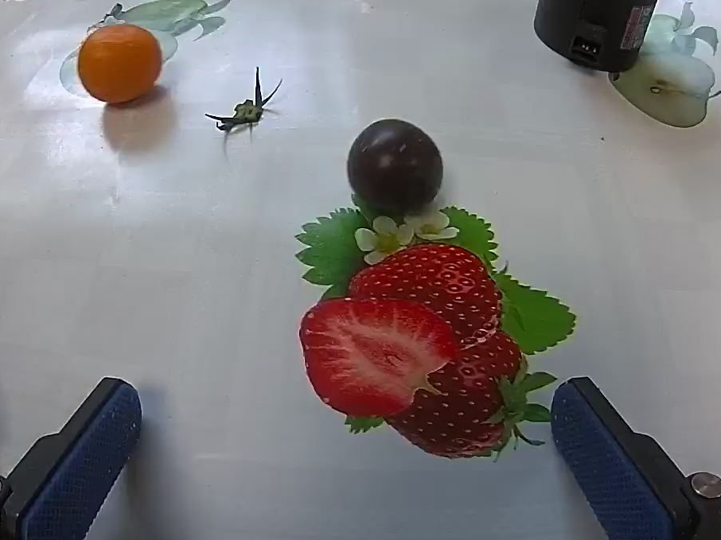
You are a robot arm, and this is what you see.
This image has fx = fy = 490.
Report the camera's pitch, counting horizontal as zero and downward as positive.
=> ~58 deg.
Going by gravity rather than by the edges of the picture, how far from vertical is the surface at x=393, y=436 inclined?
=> ~90 deg.
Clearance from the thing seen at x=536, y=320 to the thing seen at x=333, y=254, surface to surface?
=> ~37 mm.
